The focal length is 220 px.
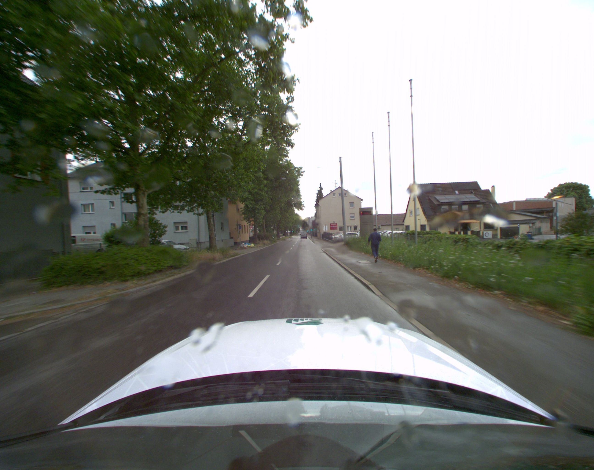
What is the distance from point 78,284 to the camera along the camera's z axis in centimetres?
683

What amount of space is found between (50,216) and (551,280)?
71.0 ft

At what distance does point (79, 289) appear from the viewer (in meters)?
6.25

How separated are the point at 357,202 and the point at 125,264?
52.8m

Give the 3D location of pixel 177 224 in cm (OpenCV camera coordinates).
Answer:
(-1470, -111, 2636)

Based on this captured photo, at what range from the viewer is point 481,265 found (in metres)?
6.12

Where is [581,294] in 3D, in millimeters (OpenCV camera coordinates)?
(5035, 1075, 3995)

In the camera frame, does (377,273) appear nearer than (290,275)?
Yes

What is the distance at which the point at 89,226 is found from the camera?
2671cm

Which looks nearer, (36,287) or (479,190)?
(36,287)

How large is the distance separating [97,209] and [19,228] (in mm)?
18076

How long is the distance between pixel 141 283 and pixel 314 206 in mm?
61831

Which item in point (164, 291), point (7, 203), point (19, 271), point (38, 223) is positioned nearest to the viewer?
point (164, 291)

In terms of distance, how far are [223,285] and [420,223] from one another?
4170cm

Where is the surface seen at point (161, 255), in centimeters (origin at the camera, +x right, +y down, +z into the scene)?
(-531, 83, 846)

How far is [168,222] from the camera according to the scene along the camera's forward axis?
85.7 ft

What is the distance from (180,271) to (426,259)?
385 inches

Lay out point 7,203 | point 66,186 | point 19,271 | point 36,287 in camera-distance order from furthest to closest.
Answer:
point 66,186 > point 7,203 > point 19,271 > point 36,287

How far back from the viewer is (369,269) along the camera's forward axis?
8790mm

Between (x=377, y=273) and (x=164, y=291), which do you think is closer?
(x=164, y=291)

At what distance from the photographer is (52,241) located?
12887 mm

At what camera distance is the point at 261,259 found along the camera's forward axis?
45.5ft

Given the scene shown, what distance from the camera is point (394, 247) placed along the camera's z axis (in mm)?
11638
